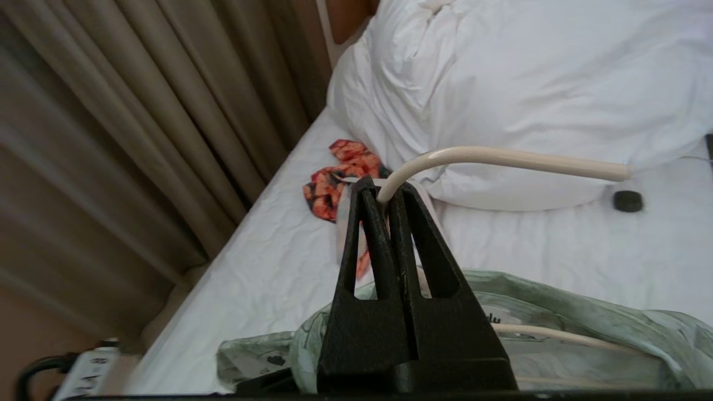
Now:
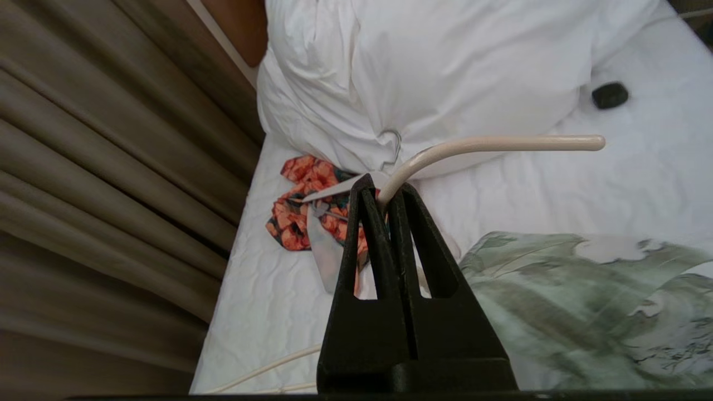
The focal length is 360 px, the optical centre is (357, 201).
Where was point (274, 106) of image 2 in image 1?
[348, 89]
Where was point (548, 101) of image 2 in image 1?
[578, 186]
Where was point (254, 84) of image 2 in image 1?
[333, 60]
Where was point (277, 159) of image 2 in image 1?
[329, 134]
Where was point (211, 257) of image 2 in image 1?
[229, 191]
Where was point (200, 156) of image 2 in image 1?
[254, 99]
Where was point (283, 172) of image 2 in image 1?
[331, 148]
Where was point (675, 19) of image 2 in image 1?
[706, 162]
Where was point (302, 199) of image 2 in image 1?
[342, 178]
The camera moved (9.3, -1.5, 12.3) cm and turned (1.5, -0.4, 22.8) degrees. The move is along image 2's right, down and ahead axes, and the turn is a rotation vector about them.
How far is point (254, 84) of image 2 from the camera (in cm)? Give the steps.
In image 1: (333, 60)
Lens distortion: small
Corrected for the turn = (333, 60) rotated by (-1.5, 0.4, -22.8) degrees = (285, 90)
Disparity in x = 285 - 254 = 31 px
Pixels from centre = 285 - 357 = -72 px
Depth = (focal length * move right - pixels from centre * move ahead) / disparity = (360 * 9.3 - (-72) * 12.3) / 31 = (3348 - (-885.6)) / 31 = 4233.6 / 31 = 136.6 cm
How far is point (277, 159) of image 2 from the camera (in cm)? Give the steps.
In image 1: (329, 134)
Lens distortion: small
Corrected for the turn = (329, 134) rotated by (-1.5, 0.4, -22.8) degrees = (310, 159)
Disparity in x = 310 - 277 = 33 px
Pixels from centre = 310 - 357 = -47 px
Depth = (focal length * move right - pixels from centre * move ahead) / disparity = (360 * 9.3 - (-47) * 12.3) / 33 = (3348 - (-578.1)) / 33 = 3926.1 / 33 = 119.0 cm
